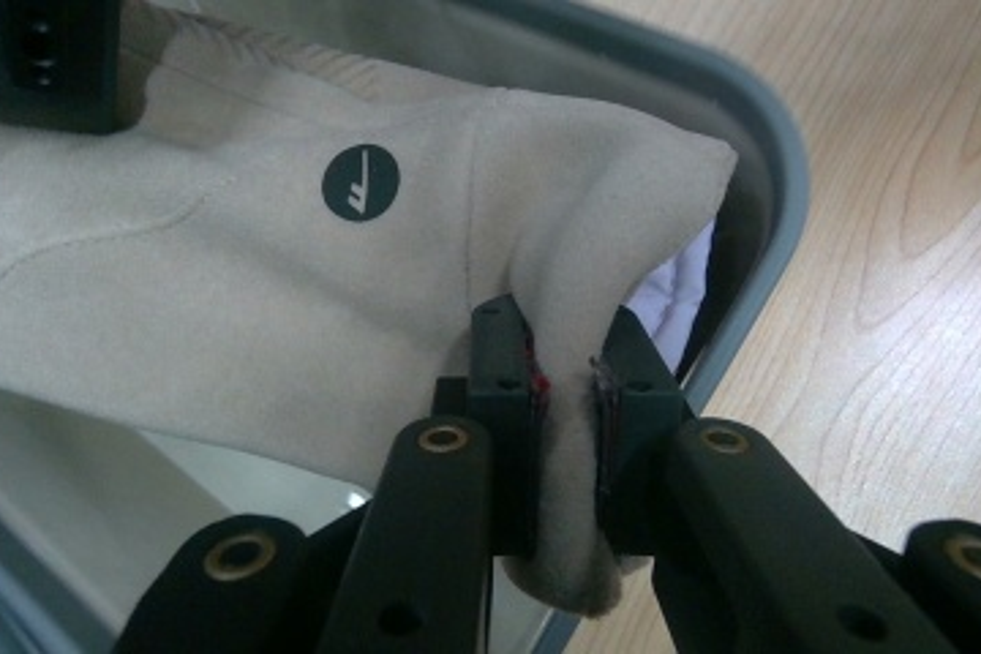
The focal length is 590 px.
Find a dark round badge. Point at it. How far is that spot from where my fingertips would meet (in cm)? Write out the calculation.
Where the fingertips would meet: at (543, 366), depth ≈ 11.4 cm
Dark round badge: at (363, 173), depth ≈ 12.7 cm
Ahead = object depth - fingertip depth = 12.7 - 11.4 = 1.3 cm
Right of the fingertips ≈ -3.8 cm
Down from the fingertips ≈ -4.1 cm
Straight-line distance = sqrt(ahead^2 + right^2 + down^2) = sqrt(1.3^2 + (-3.8)^2 + (-4.1)^2) = 5.7 cm
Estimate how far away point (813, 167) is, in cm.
20.7
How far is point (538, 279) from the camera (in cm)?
10.1
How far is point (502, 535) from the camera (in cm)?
8.2
